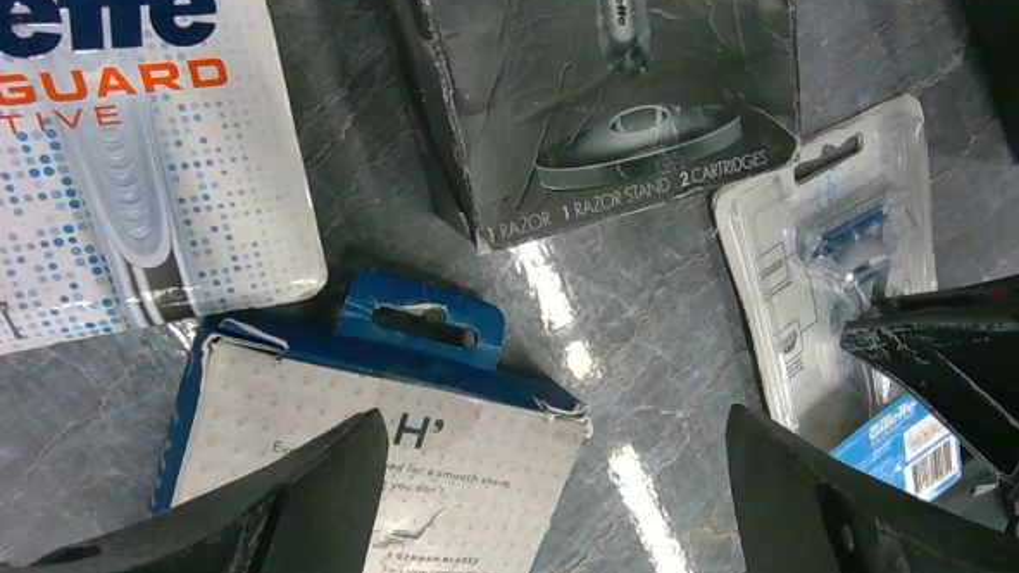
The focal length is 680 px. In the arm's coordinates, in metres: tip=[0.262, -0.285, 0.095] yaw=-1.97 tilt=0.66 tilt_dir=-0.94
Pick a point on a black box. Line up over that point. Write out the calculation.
Black box: pixel (604, 68)
Spot straight below the gripper: (473, 333)
Offset right in the image ≈ 0.027 m
Offset up in the image ≈ 0.075 m
Image right, in the arm's axes = (cos(yaw), sin(yaw)) = (cos(-1.97), sin(-1.97)) = (-0.389, -0.921)
Image up, in the arm's axes = (-sin(yaw), cos(yaw)) = (0.921, -0.389)
Move = offset right × image right + offset up × image up = 0.027 × (-0.389, -0.921) + 0.075 × (0.921, -0.389) = (0.059, -0.054) m
New position = tip + move = (0.262, -0.285) + (0.059, -0.054) = (0.321, -0.339) m
Distance to move = √(0.059² + (-0.054)²) = 0.080 m
Lined up already (within 0.02 m)? 0.080 ≥ 0.02, so no
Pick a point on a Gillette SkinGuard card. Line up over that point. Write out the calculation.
Gillette SkinGuard card: pixel (156, 199)
Spot straight below the gripper: (473, 333)
Offset right in the image ≈ -0.078 m
Offset up in the image ≈ 0.046 m
Image right, in the arm's axes = (cos(yaw), sin(yaw)) = (cos(-1.97), sin(-1.97)) = (-0.389, -0.921)
Image up, in the arm's axes = (-sin(yaw), cos(yaw)) = (0.921, -0.389)
Move = offset right × image right + offset up × image up = -0.078 × (-0.389, -0.921) + 0.046 × (0.921, -0.389) = (0.073, 0.054) m
New position = tip + move = (0.262, -0.285) + (0.073, 0.054) = (0.335, -0.231) m
Distance to move = √(0.073² + 0.054²) = 0.091 m
Lined up already (within 0.02 m)? 0.091 ≥ 0.02, so no
